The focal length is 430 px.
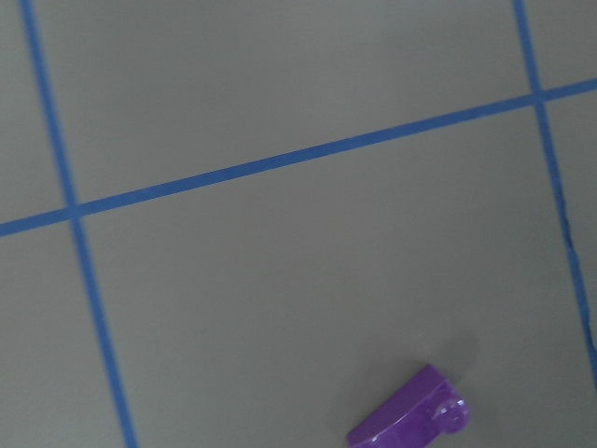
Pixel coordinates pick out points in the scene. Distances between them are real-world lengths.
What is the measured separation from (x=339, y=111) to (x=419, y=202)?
0.102m

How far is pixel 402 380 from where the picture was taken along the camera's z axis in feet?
1.219

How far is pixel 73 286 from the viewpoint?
350 millimetres

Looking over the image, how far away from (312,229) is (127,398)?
20.5cm

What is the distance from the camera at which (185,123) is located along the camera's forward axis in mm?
354

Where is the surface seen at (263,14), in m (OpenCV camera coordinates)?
(-0.029, -0.175, 0.357)

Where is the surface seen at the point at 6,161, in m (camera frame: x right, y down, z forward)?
(-0.233, -0.052, 0.344)

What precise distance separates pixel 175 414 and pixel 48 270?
156 millimetres

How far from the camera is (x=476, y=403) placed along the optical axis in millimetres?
377

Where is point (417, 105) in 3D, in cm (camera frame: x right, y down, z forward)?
(10.0, -10.2, 36.8)

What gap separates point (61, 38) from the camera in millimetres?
346

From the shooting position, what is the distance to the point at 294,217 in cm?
36.2

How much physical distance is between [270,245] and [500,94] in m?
0.235

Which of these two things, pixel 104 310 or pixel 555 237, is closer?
pixel 104 310

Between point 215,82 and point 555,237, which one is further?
point 555,237

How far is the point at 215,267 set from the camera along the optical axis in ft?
1.175

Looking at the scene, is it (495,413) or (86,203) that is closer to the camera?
(86,203)

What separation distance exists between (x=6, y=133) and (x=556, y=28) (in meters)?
0.469

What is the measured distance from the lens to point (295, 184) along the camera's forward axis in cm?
36.2

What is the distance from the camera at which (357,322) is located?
0.368 m

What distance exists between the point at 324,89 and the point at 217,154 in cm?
10.4
